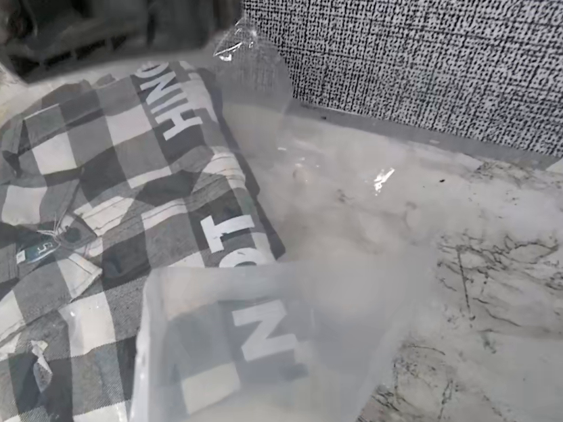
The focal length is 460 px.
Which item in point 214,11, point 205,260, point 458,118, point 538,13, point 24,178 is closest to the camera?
point 214,11

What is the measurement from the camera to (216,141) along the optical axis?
38.9cm

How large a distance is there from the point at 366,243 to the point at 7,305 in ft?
0.948

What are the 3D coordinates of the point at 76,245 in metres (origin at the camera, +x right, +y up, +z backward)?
(-0.160, -0.024, -0.332)

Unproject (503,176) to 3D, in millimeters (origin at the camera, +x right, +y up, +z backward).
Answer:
(167, 22, -449)

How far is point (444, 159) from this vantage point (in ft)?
1.513

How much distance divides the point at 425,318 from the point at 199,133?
214 mm

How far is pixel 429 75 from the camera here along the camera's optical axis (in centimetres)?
48.4

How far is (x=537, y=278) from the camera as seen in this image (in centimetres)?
39.0

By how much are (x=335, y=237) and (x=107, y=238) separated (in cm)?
18.8

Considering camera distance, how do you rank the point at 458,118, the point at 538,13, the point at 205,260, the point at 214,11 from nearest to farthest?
the point at 214,11 < the point at 205,260 < the point at 538,13 < the point at 458,118

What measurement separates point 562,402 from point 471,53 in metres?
0.262

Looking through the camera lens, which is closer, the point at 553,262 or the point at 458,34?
the point at 553,262

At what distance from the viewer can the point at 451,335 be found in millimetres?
360

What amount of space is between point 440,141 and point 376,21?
4.62 inches

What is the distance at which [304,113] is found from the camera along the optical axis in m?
0.504

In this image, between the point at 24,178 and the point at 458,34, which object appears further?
the point at 458,34

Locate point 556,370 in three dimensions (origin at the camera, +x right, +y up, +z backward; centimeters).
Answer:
(16.3, -9.7, -34.9)

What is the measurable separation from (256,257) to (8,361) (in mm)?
195

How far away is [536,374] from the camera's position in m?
0.347

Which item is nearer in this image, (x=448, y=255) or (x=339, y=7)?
(x=448, y=255)

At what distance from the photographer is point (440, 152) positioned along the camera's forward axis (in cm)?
46.6

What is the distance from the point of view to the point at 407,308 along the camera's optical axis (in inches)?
14.49
